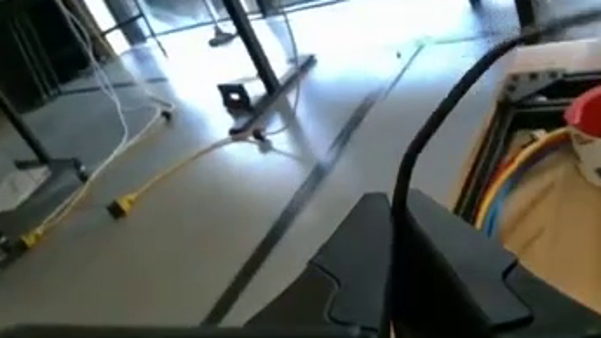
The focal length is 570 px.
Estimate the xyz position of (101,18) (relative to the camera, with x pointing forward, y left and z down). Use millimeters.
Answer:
(4428, 1564, -1191)

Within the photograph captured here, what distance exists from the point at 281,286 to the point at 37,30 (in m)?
3.285

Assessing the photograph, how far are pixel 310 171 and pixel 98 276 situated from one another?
0.928 metres

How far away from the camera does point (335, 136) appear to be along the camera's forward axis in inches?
96.91

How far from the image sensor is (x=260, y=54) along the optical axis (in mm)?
2964

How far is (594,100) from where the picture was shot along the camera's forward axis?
0.466m

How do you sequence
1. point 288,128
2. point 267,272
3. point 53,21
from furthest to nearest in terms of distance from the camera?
point 53,21 > point 288,128 > point 267,272

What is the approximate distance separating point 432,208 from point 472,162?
46.0 centimetres

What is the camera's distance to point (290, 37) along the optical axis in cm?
355.1

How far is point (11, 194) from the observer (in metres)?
2.949

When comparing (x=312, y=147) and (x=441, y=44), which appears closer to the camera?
(x=312, y=147)

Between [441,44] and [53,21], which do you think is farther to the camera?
[53,21]

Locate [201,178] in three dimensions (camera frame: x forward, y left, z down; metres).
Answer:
(2.633, 0.455, 0.041)

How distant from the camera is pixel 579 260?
415 millimetres

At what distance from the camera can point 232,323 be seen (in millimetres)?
1760

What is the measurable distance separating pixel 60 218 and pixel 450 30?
2202 millimetres

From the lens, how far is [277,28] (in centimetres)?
373.5

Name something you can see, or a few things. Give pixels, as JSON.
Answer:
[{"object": "thin dark strand", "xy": [410, 157]}]
